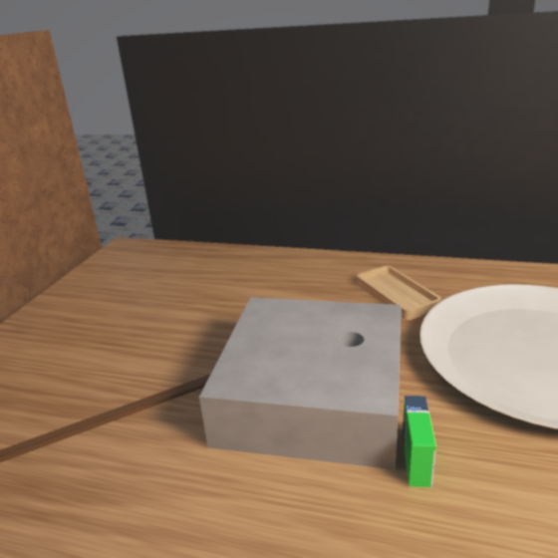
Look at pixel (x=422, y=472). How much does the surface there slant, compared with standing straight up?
About 0°

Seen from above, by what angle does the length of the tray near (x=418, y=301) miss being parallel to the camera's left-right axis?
About 64°

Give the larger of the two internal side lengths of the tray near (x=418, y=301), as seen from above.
About 11.4 centimeters

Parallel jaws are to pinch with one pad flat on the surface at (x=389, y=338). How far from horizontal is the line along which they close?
About 90°

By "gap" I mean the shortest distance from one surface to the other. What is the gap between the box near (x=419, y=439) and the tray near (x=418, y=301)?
About 20.7 centimeters

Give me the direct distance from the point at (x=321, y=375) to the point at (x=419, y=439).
About 10.7 centimeters

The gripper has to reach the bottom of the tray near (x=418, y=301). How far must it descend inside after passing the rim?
About 1.1 centimeters

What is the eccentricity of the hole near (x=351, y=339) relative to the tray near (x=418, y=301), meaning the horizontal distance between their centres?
About 21.2 centimeters

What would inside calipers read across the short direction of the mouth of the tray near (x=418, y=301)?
About 5.2 centimeters

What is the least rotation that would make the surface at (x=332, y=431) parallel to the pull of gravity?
About 0°

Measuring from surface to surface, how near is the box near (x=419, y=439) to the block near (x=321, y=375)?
About 0.5 centimeters

